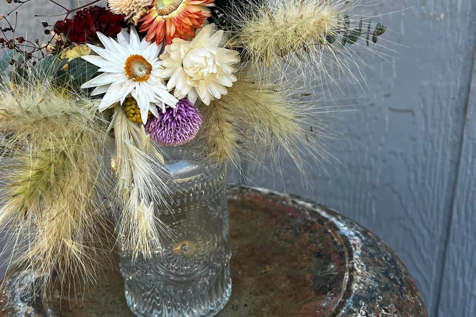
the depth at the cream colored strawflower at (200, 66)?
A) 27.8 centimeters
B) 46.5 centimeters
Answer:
B
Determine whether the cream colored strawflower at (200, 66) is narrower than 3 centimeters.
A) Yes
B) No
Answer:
B
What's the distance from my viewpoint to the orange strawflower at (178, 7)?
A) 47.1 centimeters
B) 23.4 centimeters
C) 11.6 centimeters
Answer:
A
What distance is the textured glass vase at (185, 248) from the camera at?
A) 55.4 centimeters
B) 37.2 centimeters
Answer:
A
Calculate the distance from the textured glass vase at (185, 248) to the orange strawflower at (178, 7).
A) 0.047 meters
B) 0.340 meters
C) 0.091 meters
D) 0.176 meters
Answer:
D
